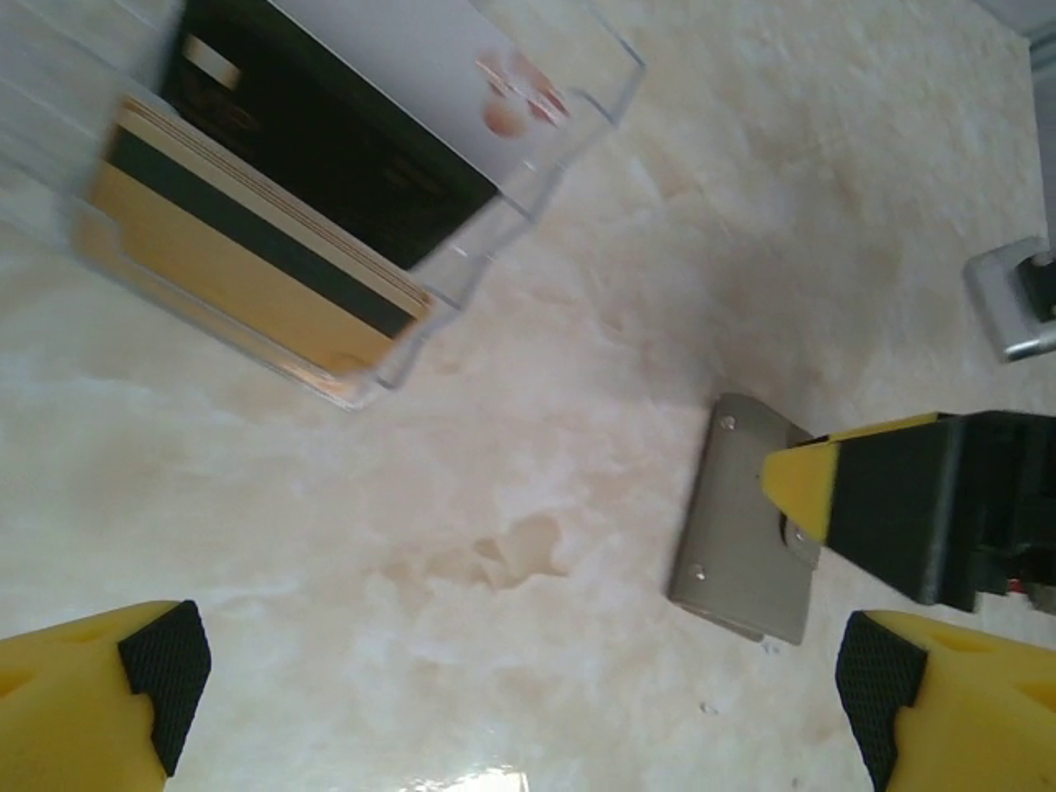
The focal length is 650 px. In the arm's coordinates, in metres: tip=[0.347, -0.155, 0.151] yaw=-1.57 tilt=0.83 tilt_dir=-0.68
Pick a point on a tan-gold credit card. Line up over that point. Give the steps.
Tan-gold credit card: pixel (203, 221)
Going straight down, the gripper lands at: (275, 563)
Offset right in the picture ≈ -0.033 m
Offset up in the picture ≈ 0.093 m
Picture right, in the arm's axes = (cos(yaw), sin(yaw)) = (cos(-1.57), sin(-1.57)) = (0.001, -1.000)
Picture up, in the arm's axes = (-sin(yaw), cos(yaw)) = (1.000, 0.001)
Move = offset right × picture right + offset up × picture up = -0.033 × (0.001, -1.000) + 0.093 × (1.000, 0.001) = (0.093, 0.033) m
New position = tip + move = (0.347, -0.155) + (0.093, 0.033) = (0.440, -0.122) m
Length of the move = √(0.093² + 0.033²) = 0.099 m
Already lined up (within 0.02 m)? 0.099 ≥ 0.02, so no
